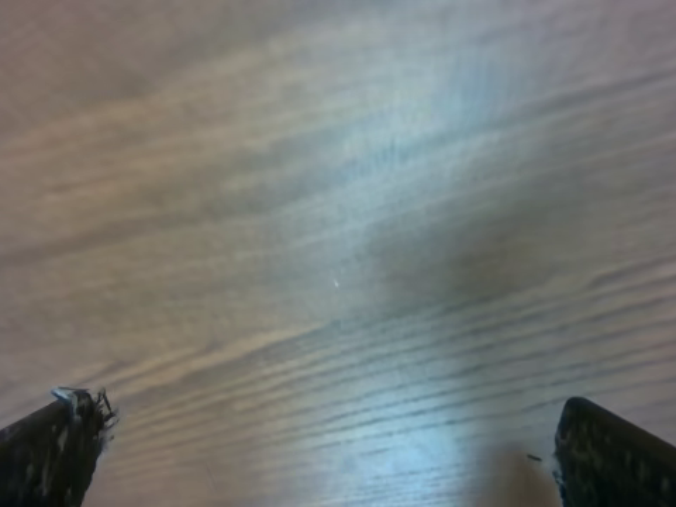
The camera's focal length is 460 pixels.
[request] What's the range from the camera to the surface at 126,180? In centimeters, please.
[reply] Roughly 28.8 centimeters.
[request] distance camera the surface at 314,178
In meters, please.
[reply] Roughly 0.262 meters.
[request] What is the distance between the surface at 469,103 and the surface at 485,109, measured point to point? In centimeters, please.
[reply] Roughly 0.8 centimeters.
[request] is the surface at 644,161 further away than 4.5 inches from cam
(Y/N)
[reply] Y.
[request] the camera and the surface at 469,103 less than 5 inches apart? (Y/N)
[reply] N.
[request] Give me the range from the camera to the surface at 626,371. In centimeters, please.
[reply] Roughly 24.2 centimeters.
